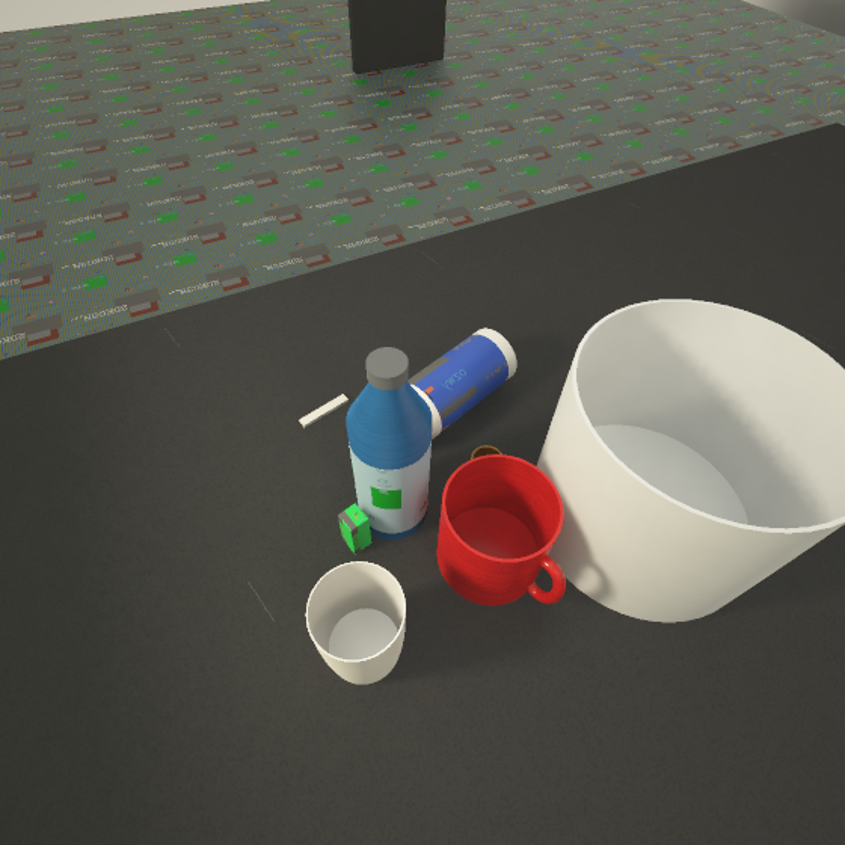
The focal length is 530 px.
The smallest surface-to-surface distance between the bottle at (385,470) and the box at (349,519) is 5 millimetres.
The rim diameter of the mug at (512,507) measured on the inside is 94 millimetres.
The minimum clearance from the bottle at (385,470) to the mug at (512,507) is 21 millimetres.
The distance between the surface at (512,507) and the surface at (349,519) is 161 millimetres.
